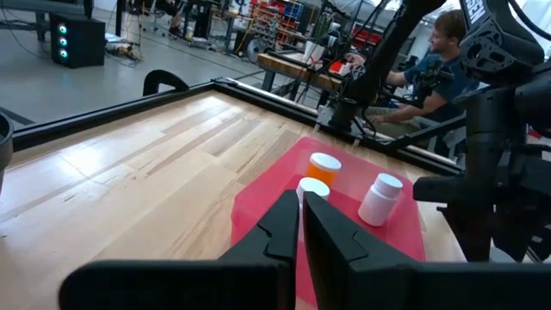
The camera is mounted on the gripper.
Am I right that the white bottle located at (380, 201) is wider than 0.07m?
(a) No
(b) Yes
-> a
Along the viewing direction, how far away is the white cap located at (322, 160)?
(a) 0.394m
(b) 0.168m
(c) 0.110m
(d) 0.257m
-> a
Give an estimate of the overall length of the white bottle located at (380, 201).
(a) 0.016m
(b) 0.035m
(c) 0.076m
(d) 0.164m
-> c
How long would a straight line from the white bottle located at (380, 201) to the white cap located at (322, 160) be?
(a) 0.169m
(b) 0.058m
(c) 0.099m
(d) 0.290m
-> c
